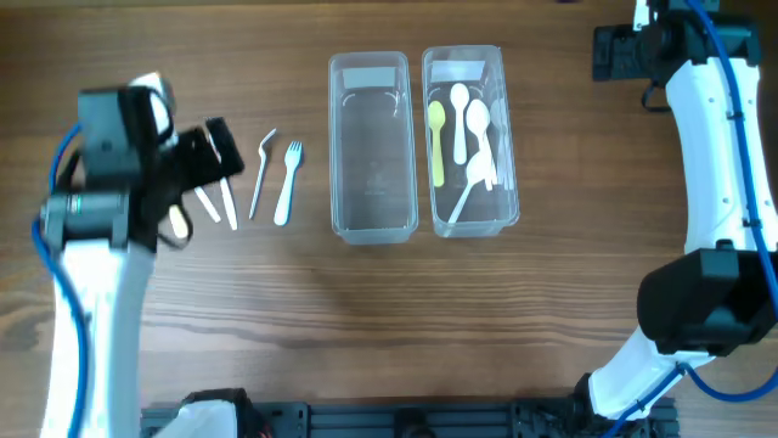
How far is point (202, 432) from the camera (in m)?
0.59
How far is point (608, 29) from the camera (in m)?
0.70
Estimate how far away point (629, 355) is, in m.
0.60
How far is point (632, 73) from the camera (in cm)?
69.0
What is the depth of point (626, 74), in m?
0.69
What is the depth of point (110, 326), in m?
0.41
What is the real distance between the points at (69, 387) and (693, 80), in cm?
56.3
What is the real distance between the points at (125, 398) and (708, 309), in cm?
46.7
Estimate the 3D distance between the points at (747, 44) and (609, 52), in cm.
22.4
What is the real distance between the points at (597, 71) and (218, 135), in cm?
48.5
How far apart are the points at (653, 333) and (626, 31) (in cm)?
38.2
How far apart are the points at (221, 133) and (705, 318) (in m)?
0.51
